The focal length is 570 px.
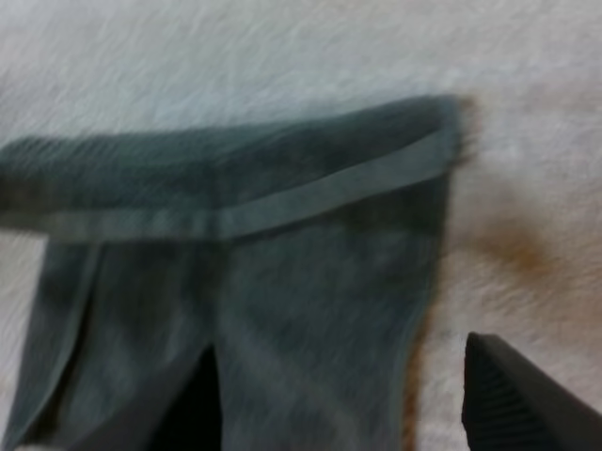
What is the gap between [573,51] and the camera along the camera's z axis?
0.272 meters

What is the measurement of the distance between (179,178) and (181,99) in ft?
0.168

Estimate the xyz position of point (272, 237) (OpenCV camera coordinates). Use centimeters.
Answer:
(-2.0, 0.1, 31.4)

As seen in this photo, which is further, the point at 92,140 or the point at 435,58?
the point at 92,140

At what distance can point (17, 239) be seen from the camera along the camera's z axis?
0.390 metres

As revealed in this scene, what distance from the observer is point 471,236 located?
0.281 metres

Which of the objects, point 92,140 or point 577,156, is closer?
point 577,156

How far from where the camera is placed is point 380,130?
0.302 meters

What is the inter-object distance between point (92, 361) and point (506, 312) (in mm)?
238

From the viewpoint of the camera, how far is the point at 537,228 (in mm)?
270

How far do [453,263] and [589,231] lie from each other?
0.062 metres

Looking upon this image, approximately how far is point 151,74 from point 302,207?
0.139m

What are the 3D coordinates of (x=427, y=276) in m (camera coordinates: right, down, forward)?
(0.060, 0.021, 0.287)

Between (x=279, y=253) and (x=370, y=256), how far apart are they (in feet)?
0.164

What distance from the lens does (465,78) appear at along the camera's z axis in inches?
11.38

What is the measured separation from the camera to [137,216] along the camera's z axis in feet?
1.137

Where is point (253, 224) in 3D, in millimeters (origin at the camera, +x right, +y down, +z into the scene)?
(-30, -6, 319)

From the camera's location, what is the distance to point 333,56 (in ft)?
1.038

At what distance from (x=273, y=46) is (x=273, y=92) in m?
0.027

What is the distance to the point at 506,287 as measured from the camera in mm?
273
